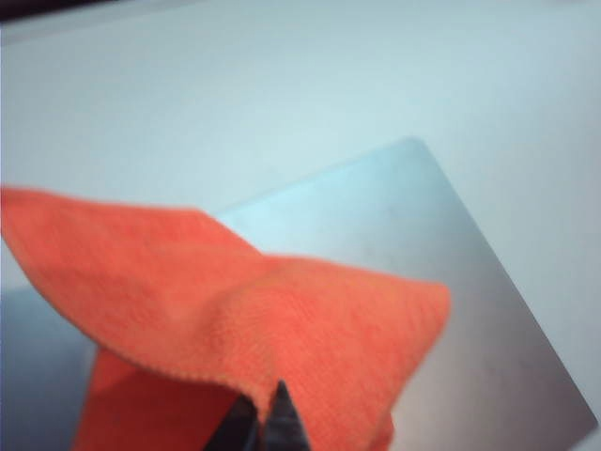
Q1. Measure how much further back the point at 517,124 is relative to the point at 38,157.
A1. About 93mm further away.

Q2. Measure how much further back the point at 577,55 is relative to the point at 262,14.
A2. About 59mm further away.

Q3. Camera-to-point at 340,70 range?
A3. Roughly 350mm from the viewpoint.

Q4. If you stretched a string from the point at 38,157 straight to the point at 340,70, how long would it be?
A4. Just about 229mm.

Q5. Farther one, the point at 198,102 or the point at 433,84?
A5. The point at 433,84 is further away.

